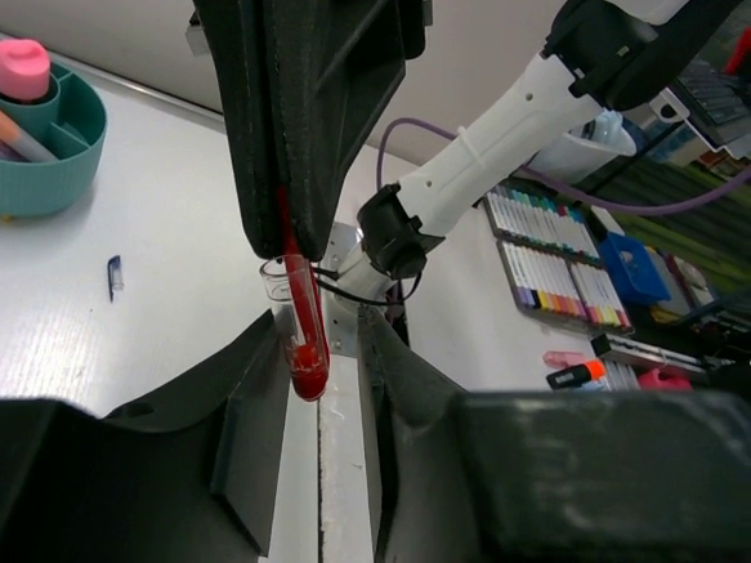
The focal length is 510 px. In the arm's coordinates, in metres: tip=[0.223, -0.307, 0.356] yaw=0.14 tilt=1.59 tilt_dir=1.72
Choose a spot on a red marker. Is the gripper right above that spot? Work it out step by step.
Red marker: pixel (305, 363)
Where the gripper would land: (146, 550)
Gap right in the image ≈ -0.008 m (measured in the arm's xy plane; from this camera angle, the point appears right of the landing spot)
Gap up in the image ≈ -0.024 m (measured in the arm's xy plane; from this camera angle, the point appears above the landing spot)
Image right, in the arm's axes = (cos(yaw), sin(yaw)) = (cos(0.14), sin(0.14)) = (0.990, 0.140)
Image up, in the arm's axes = (-sin(yaw), cos(yaw)) = (-0.140, 0.990)
Move = gap right × image right + gap up × image up = -0.008 × (0.990, 0.140) + (-0.024) × (-0.140, 0.990) = (-0.005, -0.025) m
Goal = tip + move = (0.223, -0.307) + (-0.005, -0.025) = (0.218, -0.332) m
Distance to move = √((-0.005)² + (-0.025)²) = 0.025 m
Lined up (within 0.02 m)? 0.025 ≥ 0.02, so no
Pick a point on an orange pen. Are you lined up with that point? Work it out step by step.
Orange pen: pixel (5, 124)
Where the gripper would land: (146, 550)
Gap right in the image ≈ -0.196 m
Gap up in the image ≈ 0.265 m
Image right, in the arm's axes = (cos(yaw), sin(yaw)) = (cos(0.14), sin(0.14)) = (0.990, 0.140)
Image up, in the arm's axes = (-sin(yaw), cos(yaw)) = (-0.140, 0.990)
Move = gap right × image right + gap up × image up = -0.196 × (0.990, 0.140) + 0.265 × (-0.140, 0.990) = (-0.231, 0.235) m
Goal = tip + move = (0.223, -0.307) + (-0.231, 0.235) = (-0.008, -0.072) m
Distance to move = √((-0.231)² + 0.235²) = 0.330 m
Lined up (within 0.02 m)? 0.330 ≥ 0.02, so no
